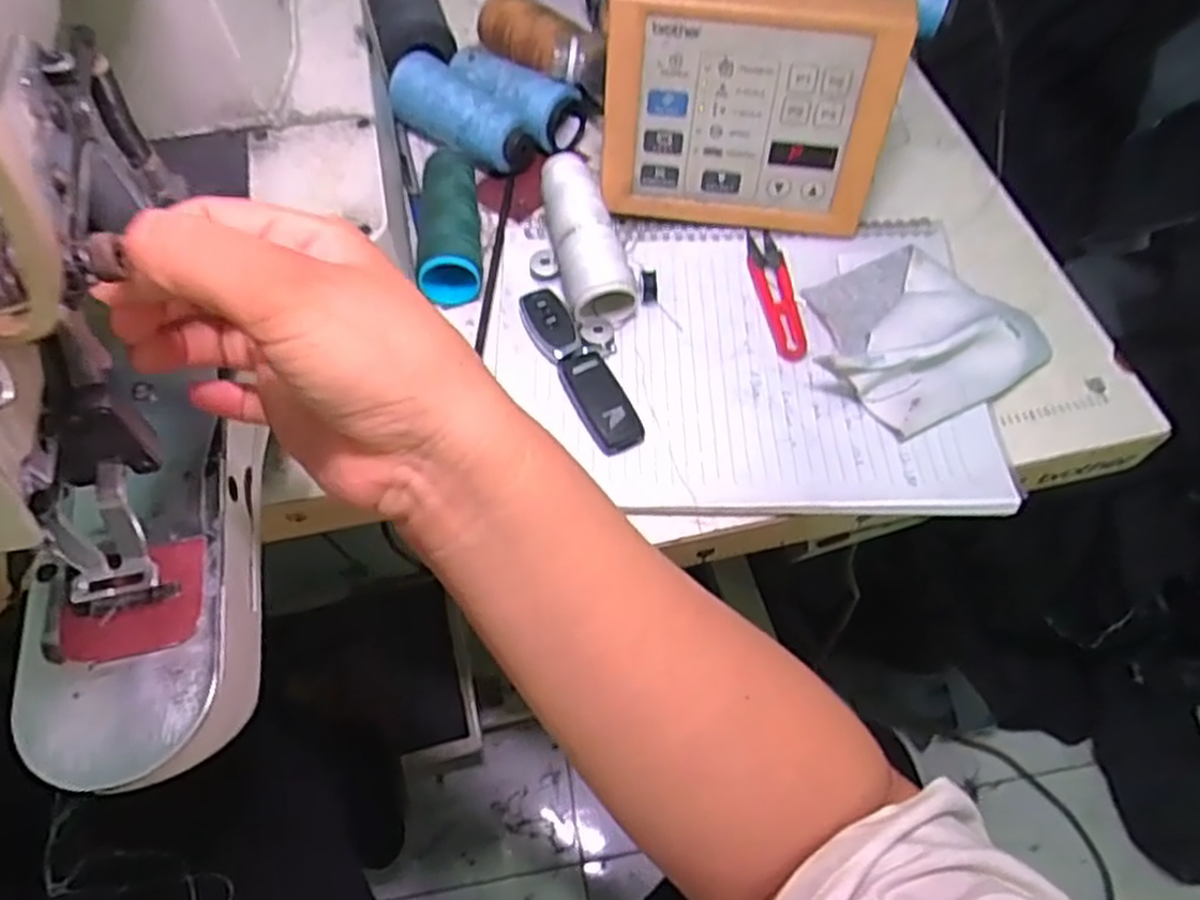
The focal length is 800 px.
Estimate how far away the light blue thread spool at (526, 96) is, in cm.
59.3
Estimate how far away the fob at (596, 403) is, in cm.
47.4
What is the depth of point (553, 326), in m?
0.494
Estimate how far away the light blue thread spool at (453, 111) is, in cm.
58.1
